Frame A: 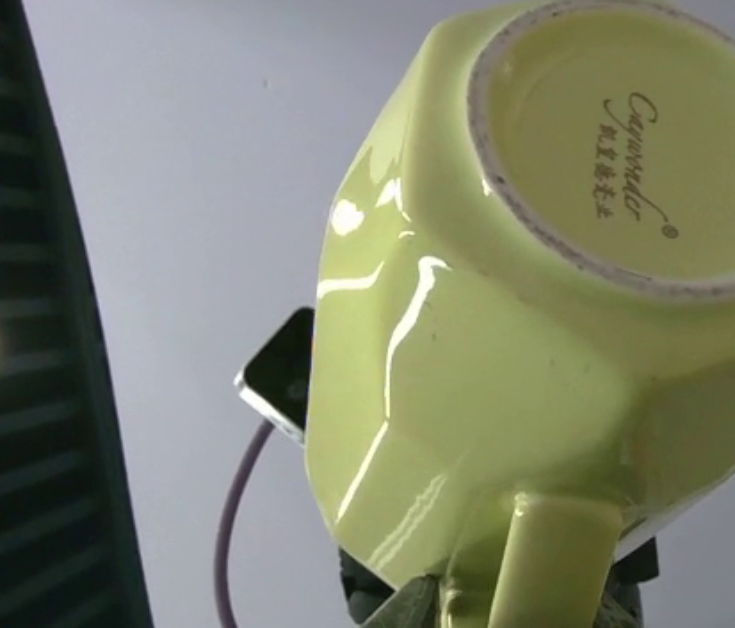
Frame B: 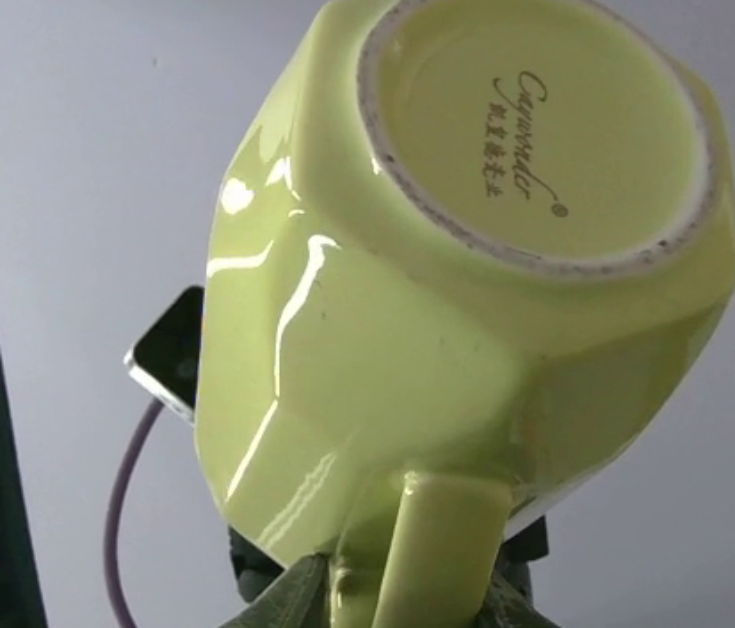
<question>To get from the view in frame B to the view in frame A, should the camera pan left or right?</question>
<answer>Left</answer>
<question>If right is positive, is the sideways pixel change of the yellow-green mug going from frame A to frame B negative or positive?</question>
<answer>Negative</answer>
